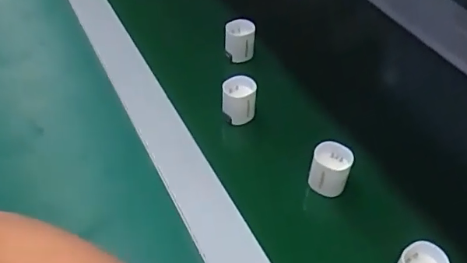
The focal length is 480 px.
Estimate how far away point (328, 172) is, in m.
0.376
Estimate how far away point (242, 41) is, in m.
0.499
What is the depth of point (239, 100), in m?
0.434
